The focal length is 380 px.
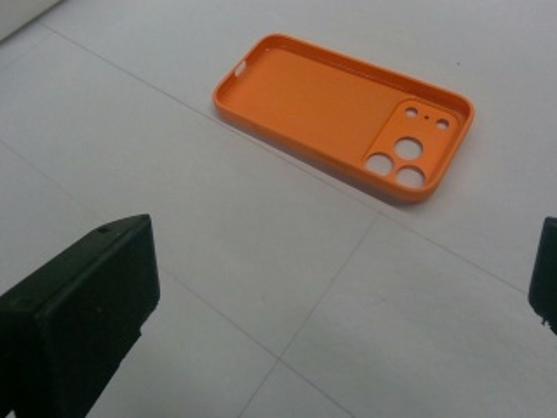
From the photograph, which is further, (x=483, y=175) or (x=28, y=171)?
(x=28, y=171)

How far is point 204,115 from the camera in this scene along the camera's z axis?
0.26 m

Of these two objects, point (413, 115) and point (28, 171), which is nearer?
point (413, 115)

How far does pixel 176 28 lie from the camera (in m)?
0.30

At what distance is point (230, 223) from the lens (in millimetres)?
218

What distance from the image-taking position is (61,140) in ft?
0.87

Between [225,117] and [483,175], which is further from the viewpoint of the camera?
[225,117]

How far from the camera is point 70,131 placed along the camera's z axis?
26.9 centimetres

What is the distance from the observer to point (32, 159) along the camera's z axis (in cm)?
26.3

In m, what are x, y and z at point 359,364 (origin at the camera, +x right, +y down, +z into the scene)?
(0.038, 0.073, 0.174)

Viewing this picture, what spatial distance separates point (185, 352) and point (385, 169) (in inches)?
5.73

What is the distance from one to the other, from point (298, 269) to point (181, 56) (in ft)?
0.62

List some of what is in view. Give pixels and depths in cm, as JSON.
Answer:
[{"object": "case", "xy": [343, 114], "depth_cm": 23.8}]

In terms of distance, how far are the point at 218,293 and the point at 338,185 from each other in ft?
0.29

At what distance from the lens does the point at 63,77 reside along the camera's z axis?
0.968 ft

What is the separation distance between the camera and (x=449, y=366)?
167mm

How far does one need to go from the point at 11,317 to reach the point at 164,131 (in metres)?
0.21

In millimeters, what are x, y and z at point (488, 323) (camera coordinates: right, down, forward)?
(100, 54, 172)
